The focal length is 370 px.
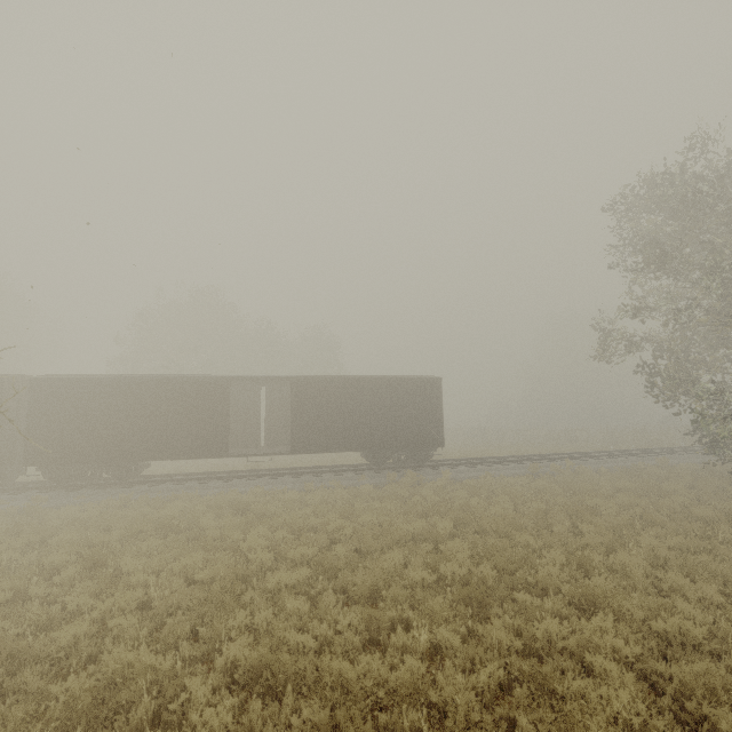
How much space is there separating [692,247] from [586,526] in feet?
38.0

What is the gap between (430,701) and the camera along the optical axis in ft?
15.2

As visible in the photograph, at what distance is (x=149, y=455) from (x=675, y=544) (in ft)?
60.4

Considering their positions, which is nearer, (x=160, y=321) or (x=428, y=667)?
(x=428, y=667)

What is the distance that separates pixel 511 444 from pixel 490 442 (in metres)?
2.05

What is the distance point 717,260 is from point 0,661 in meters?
20.0

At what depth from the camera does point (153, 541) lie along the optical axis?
9.89 m

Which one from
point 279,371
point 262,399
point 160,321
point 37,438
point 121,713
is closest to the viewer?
point 121,713

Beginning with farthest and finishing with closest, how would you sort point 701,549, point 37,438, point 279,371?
point 279,371 → point 37,438 → point 701,549

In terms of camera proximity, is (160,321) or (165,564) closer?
(165,564)

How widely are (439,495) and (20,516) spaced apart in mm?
14630

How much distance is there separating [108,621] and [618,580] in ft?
30.5

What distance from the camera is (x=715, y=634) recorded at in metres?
5.78

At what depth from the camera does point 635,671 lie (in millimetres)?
4977

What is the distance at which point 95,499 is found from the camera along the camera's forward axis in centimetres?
1473

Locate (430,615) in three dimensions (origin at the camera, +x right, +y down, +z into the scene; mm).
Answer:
(1117, 4321, 6328)

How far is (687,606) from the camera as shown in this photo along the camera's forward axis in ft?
19.8

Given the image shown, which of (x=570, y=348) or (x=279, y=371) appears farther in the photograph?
(x=570, y=348)

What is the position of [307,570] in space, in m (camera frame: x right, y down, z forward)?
(-1.23, 4.27, 7.66)

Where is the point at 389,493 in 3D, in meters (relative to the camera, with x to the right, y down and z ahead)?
(0.97, 5.29, 15.20)

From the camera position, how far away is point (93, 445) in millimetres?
15555
